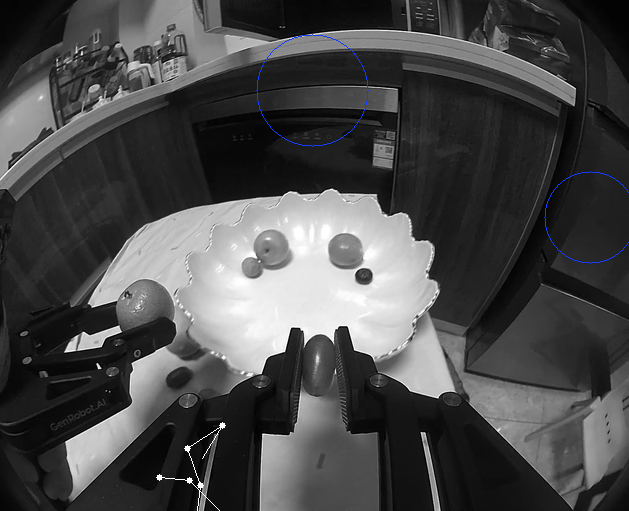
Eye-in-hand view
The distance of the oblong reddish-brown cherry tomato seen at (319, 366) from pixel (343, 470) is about 13.8cm.
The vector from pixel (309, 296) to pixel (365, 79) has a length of 40.4cm.
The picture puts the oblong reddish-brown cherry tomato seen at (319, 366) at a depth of 10.5cm.
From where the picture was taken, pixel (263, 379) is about 7.6cm away.
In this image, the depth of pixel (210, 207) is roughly 48.5cm.
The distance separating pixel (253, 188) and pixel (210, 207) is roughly 20.6cm.
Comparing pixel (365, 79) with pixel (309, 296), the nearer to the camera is pixel (309, 296).
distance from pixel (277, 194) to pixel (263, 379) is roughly 62.2cm
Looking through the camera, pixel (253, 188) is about 65.9cm away.
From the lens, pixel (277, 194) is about 64.0cm away.
